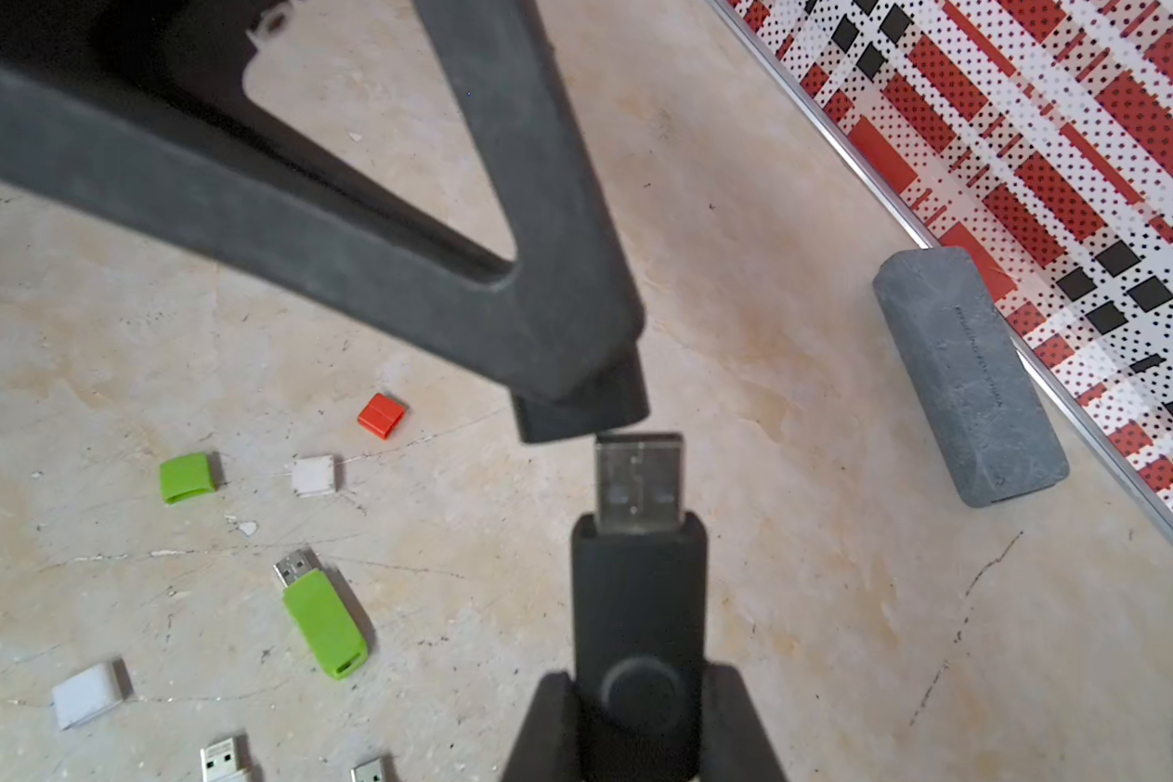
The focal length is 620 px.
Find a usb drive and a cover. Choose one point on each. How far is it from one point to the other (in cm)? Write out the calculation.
Usb drive: pixel (636, 630), depth ~ 8.7 cm
Cover: pixel (583, 408), depth ~ 7.6 cm
Offset in the image plane ~ 3.0 cm
Depth offset = 8.7 - 7.6 = 1.1 cm
Total distance = sqrt(offset in the image plane**2 + depth offset**2) = sqrt(3.0**2 + 1.1**2) = 3.2 cm
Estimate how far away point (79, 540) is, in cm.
26.7
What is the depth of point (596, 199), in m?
0.065
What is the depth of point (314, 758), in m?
0.259
